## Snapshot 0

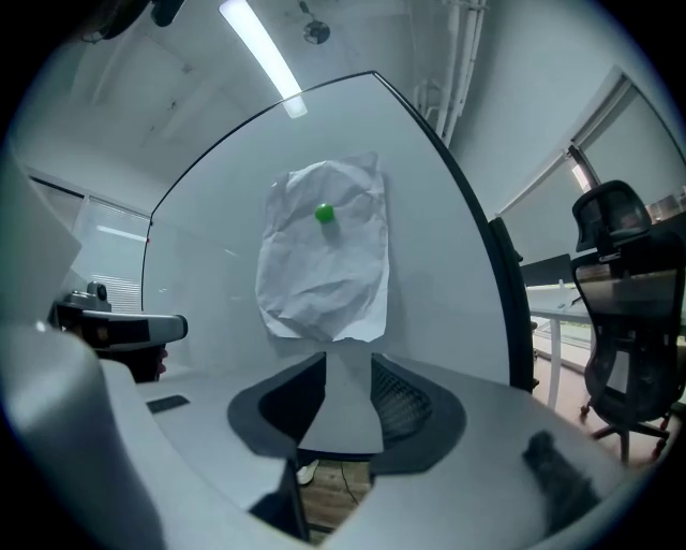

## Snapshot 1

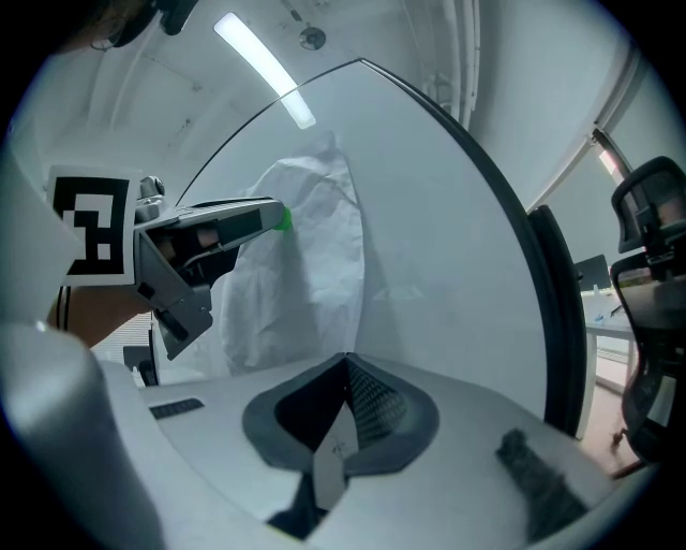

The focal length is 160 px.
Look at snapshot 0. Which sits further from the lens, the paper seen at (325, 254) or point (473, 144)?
point (473, 144)
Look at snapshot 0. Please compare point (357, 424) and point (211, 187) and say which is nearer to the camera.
point (357, 424)
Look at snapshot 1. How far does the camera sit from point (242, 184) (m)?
0.246
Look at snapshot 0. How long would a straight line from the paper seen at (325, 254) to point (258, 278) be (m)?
0.120
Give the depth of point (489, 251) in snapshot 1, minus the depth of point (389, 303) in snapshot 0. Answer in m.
-0.106
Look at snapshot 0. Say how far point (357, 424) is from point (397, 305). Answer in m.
0.190
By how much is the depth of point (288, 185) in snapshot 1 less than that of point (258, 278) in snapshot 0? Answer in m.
0.064
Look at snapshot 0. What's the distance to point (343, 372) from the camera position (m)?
0.206
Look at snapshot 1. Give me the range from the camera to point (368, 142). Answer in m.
0.159
